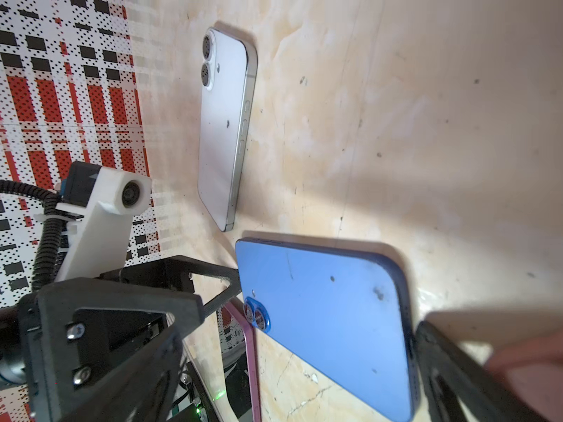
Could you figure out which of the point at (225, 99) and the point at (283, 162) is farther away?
The point at (225, 99).
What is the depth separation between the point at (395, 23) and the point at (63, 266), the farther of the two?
8.7 centimetres.
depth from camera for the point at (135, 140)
54.0 centimetres.
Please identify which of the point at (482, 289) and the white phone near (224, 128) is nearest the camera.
The point at (482, 289).
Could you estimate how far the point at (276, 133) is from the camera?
14.8 centimetres.
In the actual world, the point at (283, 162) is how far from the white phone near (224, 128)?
6.7 centimetres.
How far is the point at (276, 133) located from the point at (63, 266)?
16.5 centimetres.
